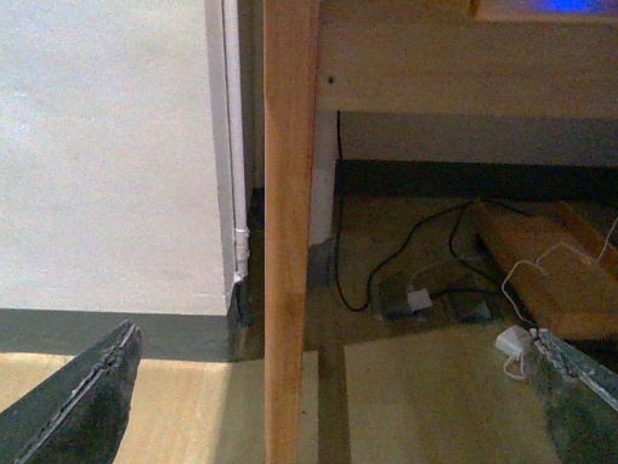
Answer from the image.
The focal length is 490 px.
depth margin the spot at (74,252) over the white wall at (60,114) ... 110 millimetres.
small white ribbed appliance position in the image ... No small white ribbed appliance in this image.
